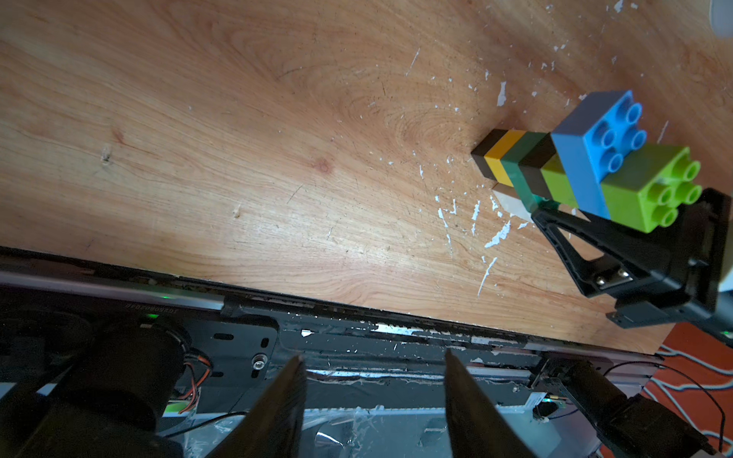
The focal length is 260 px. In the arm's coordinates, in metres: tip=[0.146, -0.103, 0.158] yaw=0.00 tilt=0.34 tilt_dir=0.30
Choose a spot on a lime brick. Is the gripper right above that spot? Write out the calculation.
Lime brick: at (645, 191)
Where the gripper would land: (317, 223)
Gap right in the picture ~ 0.152 m
Gap up in the picture ~ 0.047 m
Picture right, in the arm's axes = (cos(yaw), sin(yaw)) = (cos(0.00), sin(0.00)) = (1.000, 0.000)
Picture up, in the arm's axes = (-sin(yaw), cos(yaw)) = (0.000, 1.000)
Move = gap right * picture right + gap up * picture up = 0.152 * (1.000, 0.000) + 0.047 * (0.000, 1.000) = (0.152, 0.047) m
Goal = tip + move = (0.146, -0.103) + (0.152, 0.047) = (0.298, -0.056) m
Distance to move = sqrt(0.152**2 + 0.047**2) = 0.159 m
Lined up (within 0.02 m)? 0.159 >= 0.02, so no
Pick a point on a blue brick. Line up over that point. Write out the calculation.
Blue brick: at (599, 134)
Where the gripper would land: (317, 223)
Gap right in the picture ~ 0.137 m
Gap up in the picture ~ 0.072 m
Picture right, in the arm's axes = (cos(yaw), sin(yaw)) = (cos(0.00), sin(0.00)) = (1.000, 0.000)
Picture up, in the arm's axes = (-sin(yaw), cos(yaw)) = (0.000, 1.000)
Move = gap right * picture right + gap up * picture up = 0.137 * (1.000, 0.000) + 0.072 * (0.000, 1.000) = (0.137, 0.072) m
Goal = tip + move = (0.146, -0.103) + (0.137, 0.072) = (0.283, -0.031) m
Distance to move = sqrt(0.137**2 + 0.072**2) = 0.155 m
Already lined up (within 0.02 m)? 0.155 >= 0.02, so no
